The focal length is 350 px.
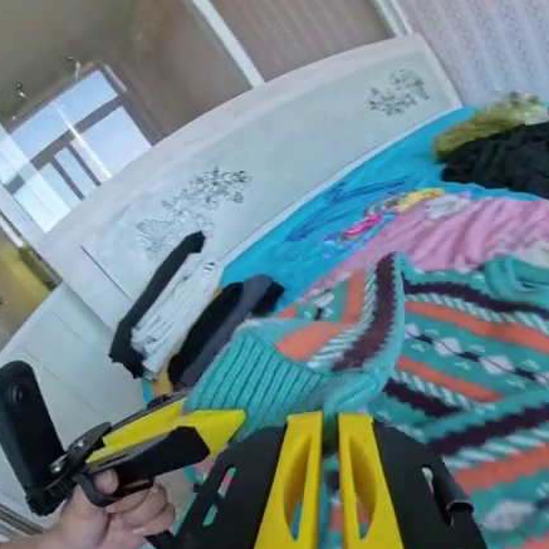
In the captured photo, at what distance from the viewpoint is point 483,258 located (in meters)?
0.542

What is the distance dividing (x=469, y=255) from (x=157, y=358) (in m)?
0.650

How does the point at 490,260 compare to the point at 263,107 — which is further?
the point at 263,107

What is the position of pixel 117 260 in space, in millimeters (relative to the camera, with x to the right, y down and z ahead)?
(-493, -70, 1106)

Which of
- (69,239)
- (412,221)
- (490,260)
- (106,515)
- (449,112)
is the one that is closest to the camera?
(106,515)

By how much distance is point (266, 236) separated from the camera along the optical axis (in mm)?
1266

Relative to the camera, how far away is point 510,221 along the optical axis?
1.987 feet

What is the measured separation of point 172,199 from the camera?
1.175m

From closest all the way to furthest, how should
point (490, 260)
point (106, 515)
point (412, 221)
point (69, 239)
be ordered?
1. point (106, 515)
2. point (490, 260)
3. point (412, 221)
4. point (69, 239)

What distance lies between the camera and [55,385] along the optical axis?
1.138m

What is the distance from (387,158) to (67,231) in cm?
117.3

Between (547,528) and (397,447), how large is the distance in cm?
24.3

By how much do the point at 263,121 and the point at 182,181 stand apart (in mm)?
365

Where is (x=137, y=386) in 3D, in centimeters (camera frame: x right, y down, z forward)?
(-52.8, 38.6, 125.4)

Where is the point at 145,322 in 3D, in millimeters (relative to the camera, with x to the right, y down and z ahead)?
(-275, 87, 736)

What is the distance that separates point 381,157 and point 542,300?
45.56 inches

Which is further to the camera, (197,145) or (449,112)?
(449,112)

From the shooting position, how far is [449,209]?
764 millimetres

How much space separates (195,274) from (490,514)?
2.416ft

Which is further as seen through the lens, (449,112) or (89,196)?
(449,112)

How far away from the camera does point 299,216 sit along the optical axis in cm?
129.2

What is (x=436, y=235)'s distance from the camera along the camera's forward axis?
2.242 ft

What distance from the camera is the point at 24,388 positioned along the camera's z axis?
0.660 feet
